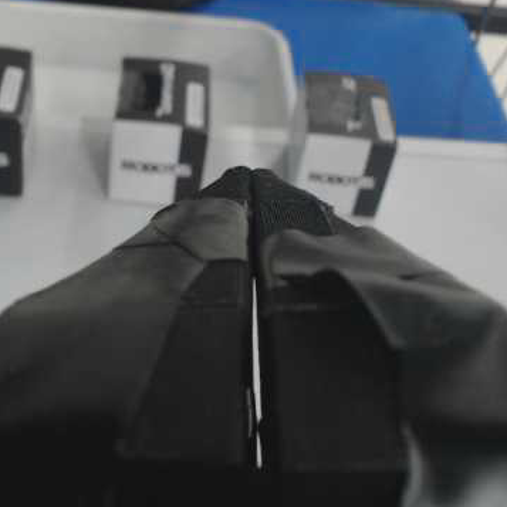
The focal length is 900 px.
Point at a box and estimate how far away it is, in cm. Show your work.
Position in the image: (342, 145)
Edge pixels: (306, 143), (396, 146)
Size in the image = √((396 - 306)² + (146 - 143)²) = 90 px
Real size ≈ 4.6 cm
Distance = focal length × real size / size in the image = 900 × 4.6 / 90 = 46.0 cm
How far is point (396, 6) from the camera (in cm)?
81.8
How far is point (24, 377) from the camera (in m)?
0.07
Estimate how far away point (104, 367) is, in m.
0.07
